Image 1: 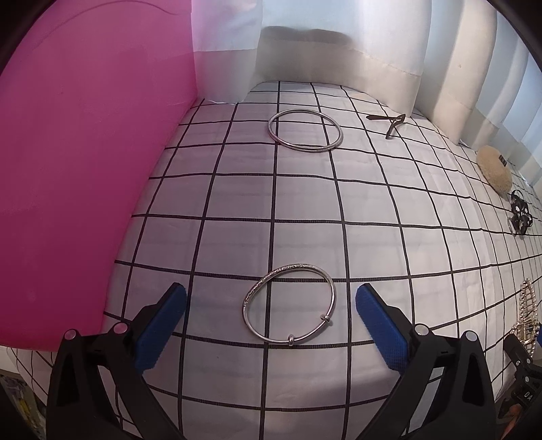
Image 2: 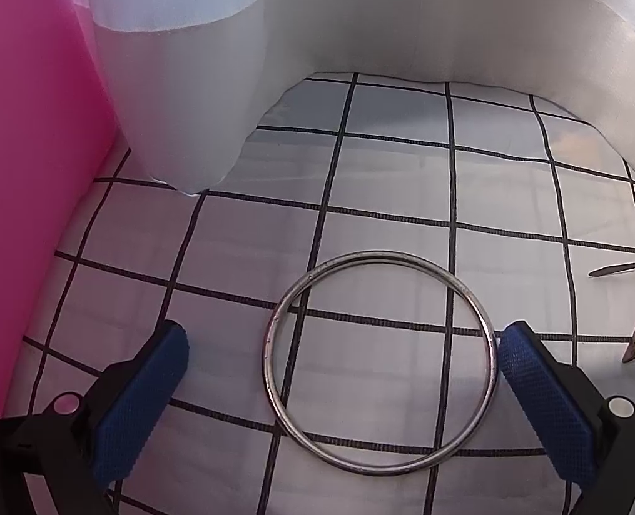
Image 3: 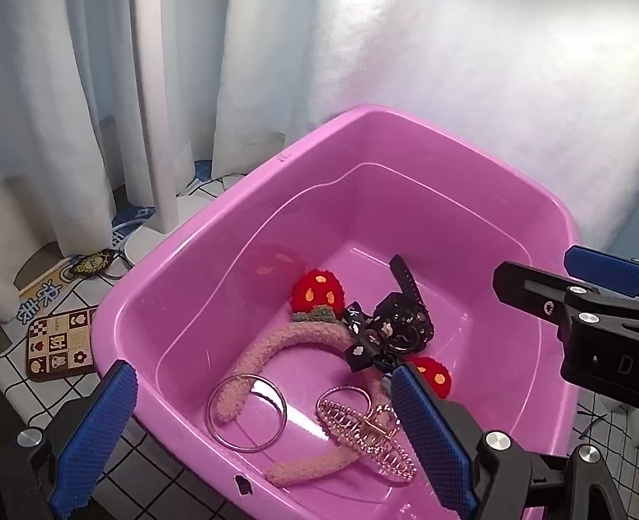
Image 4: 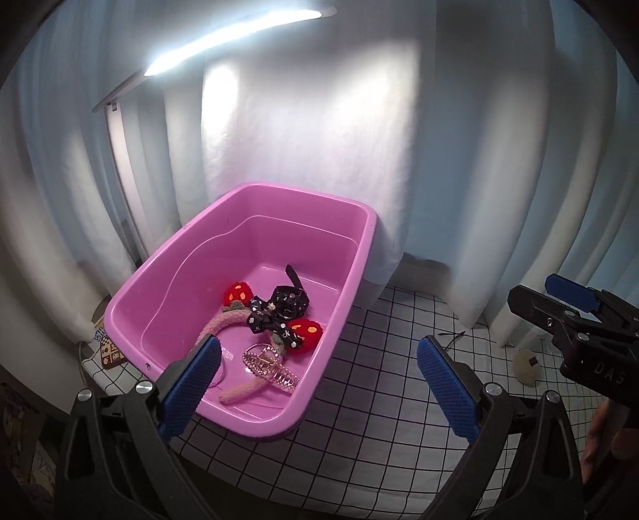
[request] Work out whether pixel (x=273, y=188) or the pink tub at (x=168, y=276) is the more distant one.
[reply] Pixel (x=273, y=188)
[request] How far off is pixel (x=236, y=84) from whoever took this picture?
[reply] 26.9 cm
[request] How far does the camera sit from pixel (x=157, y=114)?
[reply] 33.9 cm
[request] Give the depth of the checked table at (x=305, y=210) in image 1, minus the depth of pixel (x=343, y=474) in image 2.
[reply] 4.1 cm
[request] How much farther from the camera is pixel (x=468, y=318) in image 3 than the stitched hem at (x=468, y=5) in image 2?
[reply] 28.3 cm
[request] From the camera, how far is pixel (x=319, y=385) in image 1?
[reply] 8.6 cm
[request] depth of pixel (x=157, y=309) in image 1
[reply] 7.8 cm
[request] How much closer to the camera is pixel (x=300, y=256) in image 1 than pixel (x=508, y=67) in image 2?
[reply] 3.1 cm
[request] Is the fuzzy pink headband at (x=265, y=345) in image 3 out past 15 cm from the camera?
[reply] Yes
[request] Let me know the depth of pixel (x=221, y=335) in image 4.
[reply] 39.0 cm
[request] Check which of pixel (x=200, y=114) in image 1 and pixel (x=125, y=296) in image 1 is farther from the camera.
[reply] Pixel (x=200, y=114) in image 1
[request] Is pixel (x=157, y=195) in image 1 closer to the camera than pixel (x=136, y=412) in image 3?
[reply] No
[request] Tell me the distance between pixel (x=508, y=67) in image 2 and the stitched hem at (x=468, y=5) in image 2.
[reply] 4.0 cm
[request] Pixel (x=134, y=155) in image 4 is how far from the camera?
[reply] 33.1 cm
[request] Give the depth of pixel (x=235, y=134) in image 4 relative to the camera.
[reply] 31.8 cm
